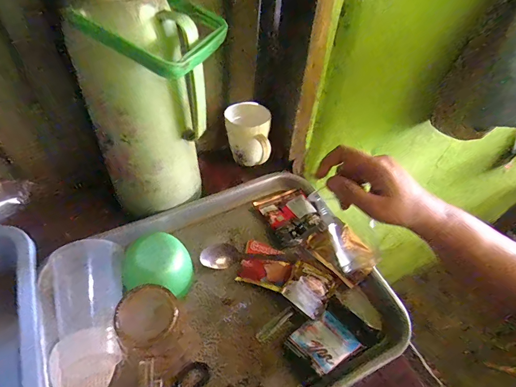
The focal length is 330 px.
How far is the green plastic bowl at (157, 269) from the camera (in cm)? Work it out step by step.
Endpoints: (121, 266), (193, 266)
Actual span ≈ 9.6 cm
Span in the image = 193 - 121 = 72 px
Distance from the camera = focal length · actual span / span in the image = 330 · 9.6 / 72 = 44.0 cm
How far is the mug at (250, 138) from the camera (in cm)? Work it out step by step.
Endpoints: (247, 101), (247, 166)
Actual span ≈ 12.0 cm
Span in the image = 166 - 101 = 65 px
Distance from the camera = focal length · actual span / span in the image = 330 · 12.0 / 65 = 60.9 cm
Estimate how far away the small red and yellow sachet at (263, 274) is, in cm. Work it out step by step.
Endpoints: (239, 265), (288, 279)
Actual span ≈ 7.4 cm
Span in the image = √((288 - 239)² + (279 - 265)²) = 51 px
Distance from the camera = focal length · actual span / span in the image = 330 · 7.4 / 51 = 47.9 cm
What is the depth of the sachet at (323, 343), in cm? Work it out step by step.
Endpoints: (304, 323), (341, 362)
Actual span ≈ 6.8 cm
Span in the image = √((341 - 304)² + (362 - 323)²) = 54 px
Distance from the camera = focal length · actual span / span in the image = 330 · 6.8 / 54 = 41.6 cm
